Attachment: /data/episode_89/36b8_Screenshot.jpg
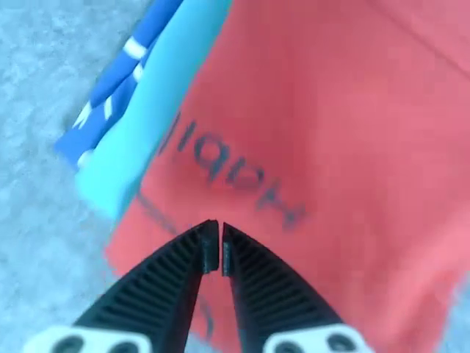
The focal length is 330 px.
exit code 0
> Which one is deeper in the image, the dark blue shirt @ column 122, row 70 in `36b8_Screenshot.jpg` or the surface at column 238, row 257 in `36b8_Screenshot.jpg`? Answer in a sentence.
Between the surface at column 238, row 257 in `36b8_Screenshot.jpg` and the dark blue shirt @ column 122, row 70 in `36b8_Screenshot.jpg`, the object deeper in the scene is the dark blue shirt @ column 122, row 70 in `36b8_Screenshot.jpg`.
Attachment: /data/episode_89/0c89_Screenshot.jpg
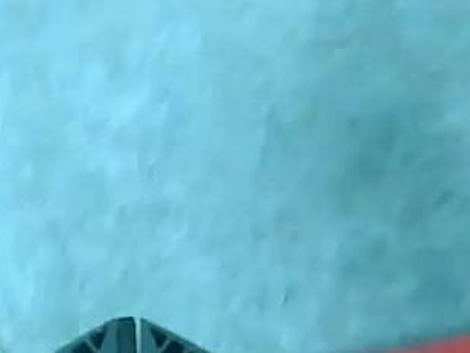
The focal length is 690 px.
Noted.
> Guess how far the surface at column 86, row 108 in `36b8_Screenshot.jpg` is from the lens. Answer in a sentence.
The surface at column 86, row 108 in `36b8_Screenshot.jpg` sits 16.5 cm from the camera.
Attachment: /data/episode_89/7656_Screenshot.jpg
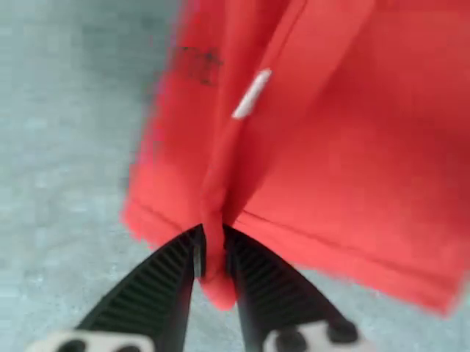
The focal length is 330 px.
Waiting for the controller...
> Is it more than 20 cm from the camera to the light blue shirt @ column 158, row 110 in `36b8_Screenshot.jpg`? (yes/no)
no
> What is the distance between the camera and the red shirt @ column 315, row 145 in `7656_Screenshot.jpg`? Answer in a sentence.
The estimated depth of the red shirt @ column 315, row 145 in `7656_Screenshot.jpg` from the camera is 15.5 cm.
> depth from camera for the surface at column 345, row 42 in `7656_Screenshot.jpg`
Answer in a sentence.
Judging by eye, the surface at column 345, row 42 in `7656_Screenshot.jpg` is 13.7 cm from the camera.
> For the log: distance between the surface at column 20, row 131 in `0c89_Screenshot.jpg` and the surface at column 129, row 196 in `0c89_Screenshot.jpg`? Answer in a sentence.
The distance from the surface at column 20, row 131 in `0c89_Screenshot.jpg` to the surface at column 129, row 196 in `0c89_Screenshot.jpg` is 6.8 cm.
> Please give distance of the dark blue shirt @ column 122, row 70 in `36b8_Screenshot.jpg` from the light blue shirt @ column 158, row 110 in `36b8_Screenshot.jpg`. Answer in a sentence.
A string stretched from the dark blue shirt @ column 122, row 70 in `36b8_Screenshot.jpg` to the light blue shirt @ column 158, row 110 in `36b8_Screenshot.jpg` would measure 2.5 cm.
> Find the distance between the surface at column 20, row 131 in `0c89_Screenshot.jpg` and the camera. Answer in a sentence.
Seen from the camera, the surface at column 20, row 131 in `0c89_Screenshot.jpg` lies at a depth of 33.7 cm.
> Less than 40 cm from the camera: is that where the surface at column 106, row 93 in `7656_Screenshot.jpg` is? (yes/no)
yes
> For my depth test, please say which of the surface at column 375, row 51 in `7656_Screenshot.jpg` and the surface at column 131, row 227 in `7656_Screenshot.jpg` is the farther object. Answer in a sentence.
Depth comparison of the surface at column 375, row 51 in `7656_Screenshot.jpg` and the surface at column 131, row 227 in `7656_Screenshot.jpg`: the farther is the surface at column 131, row 227 in `7656_Screenshot.jpg`.
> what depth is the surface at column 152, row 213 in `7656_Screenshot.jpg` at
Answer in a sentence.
From where the picture was taken, the surface at column 152, row 213 in `7656_Screenshot.jpg` is about 18.0 cm away.
